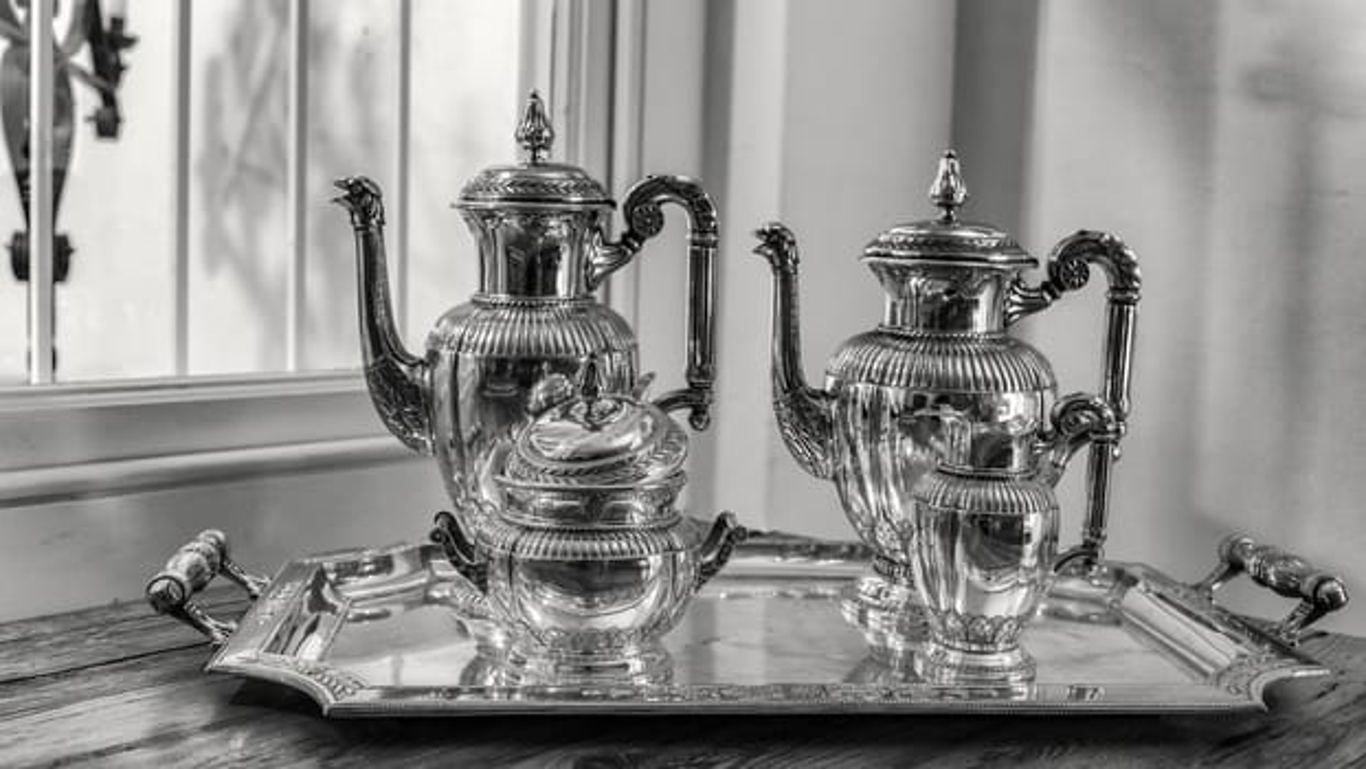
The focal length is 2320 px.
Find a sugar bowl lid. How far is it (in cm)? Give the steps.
Location: (598, 440)
Endpoints: (512, 447), (686, 436)
Span in pixels = √((686 − 512)² + (447 − 436)²) = 174 px
True span ≈ 8.2 cm
Distance = focal length × true span ÷ span in pixels = 2320 × 8.2 ÷ 174 = 109.3 cm
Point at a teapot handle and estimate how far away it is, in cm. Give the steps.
Location: (1112, 354)
Endpoints: (1085, 231), (1099, 556)
Span in pixels = √((1099 − 1085)² + (556 − 231)²) = 325 px
True span ≈ 17.1 cm
Distance = focal length × true span ÷ span in pixels = 2320 × 17.1 ÷ 325 = 122.1 cm
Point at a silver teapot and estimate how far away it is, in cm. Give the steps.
Location: (945, 381)
Endpoints: (844, 614), (1020, 249)
Span in pixels = √((1020 − 844)² + (614 − 249)²) = 405 px
True span ≈ 21.0 cm
Distance = focal length × true span ÷ span in pixels = 2320 × 21.0 ÷ 405 = 120.3 cm
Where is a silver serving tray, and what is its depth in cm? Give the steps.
Location: (745, 644)
Endpoints: (227, 644), (1325, 671)
Span in pixels = √((1325 − 227)² + (671 − 644)²) = 1098 px
True span ≈ 56.3 cm
Distance = focal length × true span ÷ span in pixels = 2320 × 56.3 ÷ 1098 = 119.0 cm
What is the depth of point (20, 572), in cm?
125.2
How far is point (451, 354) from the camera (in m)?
1.220
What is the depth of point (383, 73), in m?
1.492
